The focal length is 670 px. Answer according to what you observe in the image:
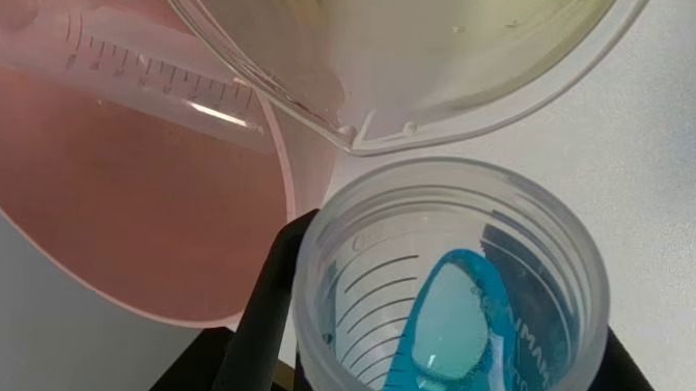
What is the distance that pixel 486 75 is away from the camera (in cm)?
22.1

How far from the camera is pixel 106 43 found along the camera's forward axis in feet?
0.732

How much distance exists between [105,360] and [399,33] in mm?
501

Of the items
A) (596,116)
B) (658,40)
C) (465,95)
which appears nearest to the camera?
(658,40)

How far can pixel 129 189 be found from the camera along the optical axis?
0.263 m

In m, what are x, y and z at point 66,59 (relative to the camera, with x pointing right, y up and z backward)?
(-0.093, 0.045, -0.228)

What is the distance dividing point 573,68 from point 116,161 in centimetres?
17.1

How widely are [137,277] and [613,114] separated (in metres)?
0.171

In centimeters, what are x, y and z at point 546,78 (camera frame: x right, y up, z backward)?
(6.2, 3.6, -21.1)

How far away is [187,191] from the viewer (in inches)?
10.42

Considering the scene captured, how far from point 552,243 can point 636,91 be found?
0.394 ft

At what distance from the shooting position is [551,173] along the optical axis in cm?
22.6

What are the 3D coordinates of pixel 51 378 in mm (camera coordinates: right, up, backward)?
(-242, -149, -534)

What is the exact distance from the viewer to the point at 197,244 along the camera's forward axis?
0.819 ft

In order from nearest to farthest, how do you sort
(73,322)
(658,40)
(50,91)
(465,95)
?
(658,40)
(465,95)
(50,91)
(73,322)

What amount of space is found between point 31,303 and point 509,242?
1.444 feet

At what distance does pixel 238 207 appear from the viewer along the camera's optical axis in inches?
10.03

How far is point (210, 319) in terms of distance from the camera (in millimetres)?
217

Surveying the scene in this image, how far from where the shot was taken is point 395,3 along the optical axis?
0.226 metres

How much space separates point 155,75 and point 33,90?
2.47 inches

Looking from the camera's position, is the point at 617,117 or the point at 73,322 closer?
the point at 617,117

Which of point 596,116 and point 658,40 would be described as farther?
point 596,116

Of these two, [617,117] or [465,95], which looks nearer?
[617,117]
